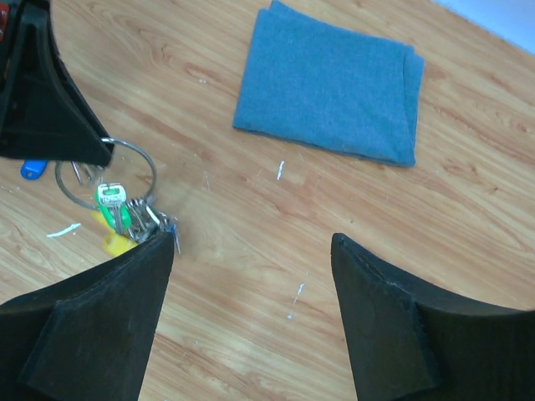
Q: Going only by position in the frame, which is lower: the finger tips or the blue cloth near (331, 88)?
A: the finger tips
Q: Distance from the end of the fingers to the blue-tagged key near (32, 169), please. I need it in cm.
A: 32.5
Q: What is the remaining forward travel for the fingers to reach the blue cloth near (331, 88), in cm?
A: 31.2
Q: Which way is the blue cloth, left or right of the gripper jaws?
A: right
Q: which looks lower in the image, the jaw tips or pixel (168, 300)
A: pixel (168, 300)
